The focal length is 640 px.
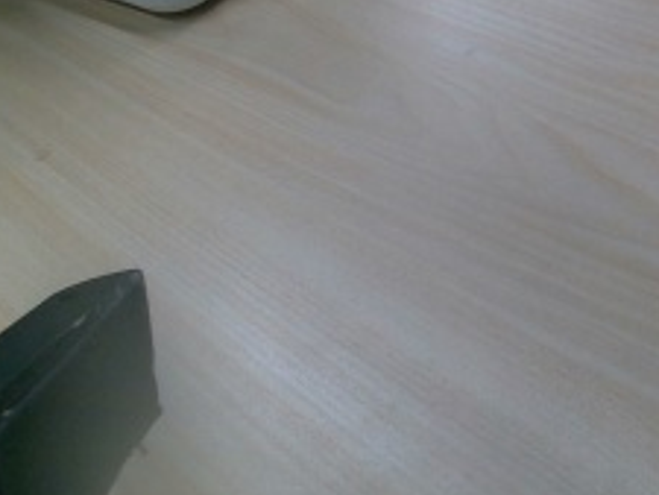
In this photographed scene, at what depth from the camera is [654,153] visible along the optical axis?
0.626ft

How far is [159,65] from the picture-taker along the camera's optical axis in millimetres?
264

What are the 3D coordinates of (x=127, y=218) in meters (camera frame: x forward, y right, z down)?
(0.216, -0.065, -0.010)

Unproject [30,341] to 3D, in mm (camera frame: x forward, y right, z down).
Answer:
(75, -33, 11)

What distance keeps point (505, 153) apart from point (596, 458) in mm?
100

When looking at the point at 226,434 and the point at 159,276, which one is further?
the point at 159,276

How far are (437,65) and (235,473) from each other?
15.8cm

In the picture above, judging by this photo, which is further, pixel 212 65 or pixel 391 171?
pixel 212 65

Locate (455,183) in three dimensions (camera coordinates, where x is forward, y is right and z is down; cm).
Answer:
(19.9, 4.0, -2.0)

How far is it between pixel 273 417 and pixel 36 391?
10.3 cm

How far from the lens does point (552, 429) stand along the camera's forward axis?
14.9cm

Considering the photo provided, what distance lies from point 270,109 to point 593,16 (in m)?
0.128

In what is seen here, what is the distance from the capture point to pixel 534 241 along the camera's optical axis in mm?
181

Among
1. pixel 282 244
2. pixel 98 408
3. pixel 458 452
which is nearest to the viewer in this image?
pixel 98 408

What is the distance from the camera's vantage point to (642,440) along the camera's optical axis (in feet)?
0.467

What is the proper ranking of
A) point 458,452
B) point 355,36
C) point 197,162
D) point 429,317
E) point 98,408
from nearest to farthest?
point 98,408 → point 458,452 → point 429,317 → point 197,162 → point 355,36

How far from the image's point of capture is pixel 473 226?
188 millimetres

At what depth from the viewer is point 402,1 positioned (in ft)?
0.861

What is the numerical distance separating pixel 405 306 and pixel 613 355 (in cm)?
5.6

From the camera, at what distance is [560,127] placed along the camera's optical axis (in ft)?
0.672

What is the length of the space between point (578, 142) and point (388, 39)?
89mm

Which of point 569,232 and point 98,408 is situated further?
point 569,232

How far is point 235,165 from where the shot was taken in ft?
0.729
